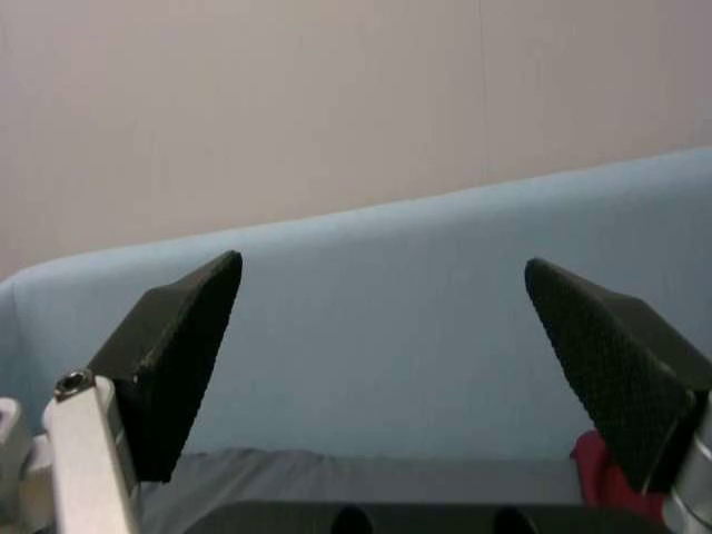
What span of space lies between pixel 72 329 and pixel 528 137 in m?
0.846

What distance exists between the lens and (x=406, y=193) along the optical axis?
79.7 cm

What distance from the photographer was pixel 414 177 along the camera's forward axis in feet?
2.583

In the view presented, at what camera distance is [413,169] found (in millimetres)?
783

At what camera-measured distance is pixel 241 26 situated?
2.609 ft

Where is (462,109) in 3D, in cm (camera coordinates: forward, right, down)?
(74.2, 22.7, -24.9)

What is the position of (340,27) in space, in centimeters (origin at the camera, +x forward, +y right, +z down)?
(76.1, -2.5, -38.6)

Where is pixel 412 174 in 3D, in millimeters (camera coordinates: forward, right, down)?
(786, 130, -157)

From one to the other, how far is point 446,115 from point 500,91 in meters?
0.108

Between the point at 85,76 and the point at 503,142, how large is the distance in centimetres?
99.4

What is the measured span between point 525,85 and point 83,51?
101.6cm

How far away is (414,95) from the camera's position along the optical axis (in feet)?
2.477

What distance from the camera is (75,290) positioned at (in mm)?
528

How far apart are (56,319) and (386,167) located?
624mm

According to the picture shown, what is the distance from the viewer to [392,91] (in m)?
0.763

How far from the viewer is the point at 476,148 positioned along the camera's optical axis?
2.463 ft

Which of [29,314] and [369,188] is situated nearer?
[29,314]

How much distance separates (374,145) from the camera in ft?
2.590

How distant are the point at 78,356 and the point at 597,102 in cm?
96.8
